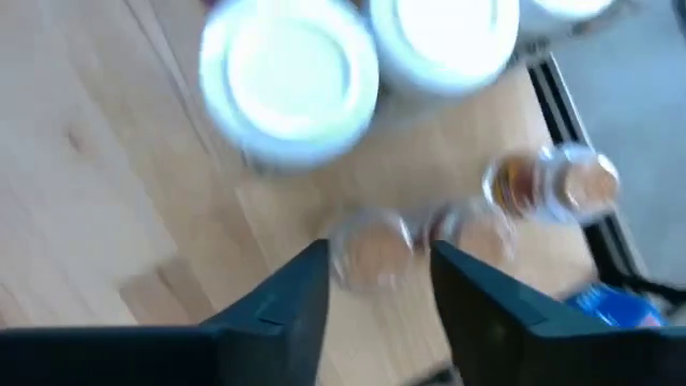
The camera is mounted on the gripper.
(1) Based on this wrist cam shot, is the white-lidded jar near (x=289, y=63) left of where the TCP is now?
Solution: Yes.
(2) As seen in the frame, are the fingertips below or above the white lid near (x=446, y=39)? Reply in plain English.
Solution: The fingertips appear below the white lid near (x=446, y=39) in the frame.
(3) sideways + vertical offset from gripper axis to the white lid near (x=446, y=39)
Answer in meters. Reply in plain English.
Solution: To line the gripper up with the white lid near (x=446, y=39) in its own frame, it should move 0.016 meters to the right and 0.063 meters up.
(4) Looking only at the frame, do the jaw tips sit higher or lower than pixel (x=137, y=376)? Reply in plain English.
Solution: The jaw tips are higher in the frame.
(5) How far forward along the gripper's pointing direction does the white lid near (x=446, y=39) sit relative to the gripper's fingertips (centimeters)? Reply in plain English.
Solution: In the pointing direction, the distance still to close between the jaws and the white lid near (x=446, y=39) is 0.9 centimeters.
